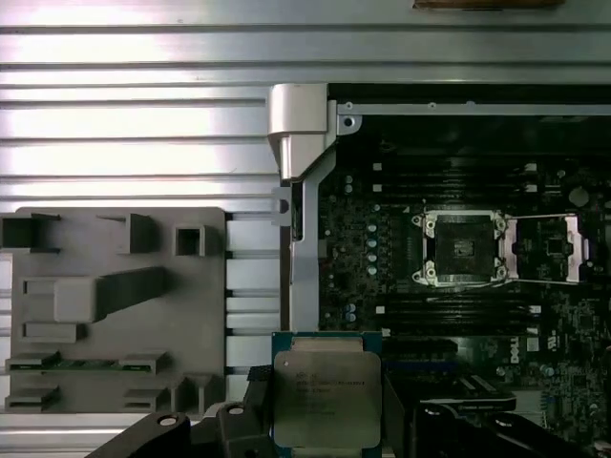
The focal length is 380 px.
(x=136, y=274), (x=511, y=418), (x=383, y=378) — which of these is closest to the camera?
(x=511, y=418)

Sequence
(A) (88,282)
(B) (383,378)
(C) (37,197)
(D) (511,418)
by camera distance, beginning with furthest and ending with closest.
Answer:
1. (C) (37,197)
2. (A) (88,282)
3. (B) (383,378)
4. (D) (511,418)

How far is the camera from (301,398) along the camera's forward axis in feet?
0.489

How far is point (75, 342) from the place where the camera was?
371 mm

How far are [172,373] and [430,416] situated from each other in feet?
1.094

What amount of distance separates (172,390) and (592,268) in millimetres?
421

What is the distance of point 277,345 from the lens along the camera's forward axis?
15.7 centimetres

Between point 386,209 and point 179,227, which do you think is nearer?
point 179,227

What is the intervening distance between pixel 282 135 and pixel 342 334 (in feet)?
0.406

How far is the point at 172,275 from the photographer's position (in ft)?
1.261

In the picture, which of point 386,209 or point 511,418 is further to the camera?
point 386,209

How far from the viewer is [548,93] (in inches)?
8.84

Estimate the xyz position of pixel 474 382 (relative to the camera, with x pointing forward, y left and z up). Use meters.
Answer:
(0.326, -0.149, -0.130)

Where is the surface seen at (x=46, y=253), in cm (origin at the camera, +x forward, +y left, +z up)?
(38.4, 26.4, -2.1)

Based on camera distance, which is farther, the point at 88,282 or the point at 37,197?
the point at 37,197

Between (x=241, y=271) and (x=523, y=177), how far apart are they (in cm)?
29.3

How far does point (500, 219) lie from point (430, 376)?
0.538 feet

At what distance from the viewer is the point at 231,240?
0.392 metres

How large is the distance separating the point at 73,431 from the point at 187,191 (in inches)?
10.82

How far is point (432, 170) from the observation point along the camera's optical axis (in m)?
0.371

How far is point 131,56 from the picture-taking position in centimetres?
39.7

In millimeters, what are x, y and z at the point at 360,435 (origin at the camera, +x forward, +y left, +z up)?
(148, -22, -80)

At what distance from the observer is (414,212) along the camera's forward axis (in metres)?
0.372
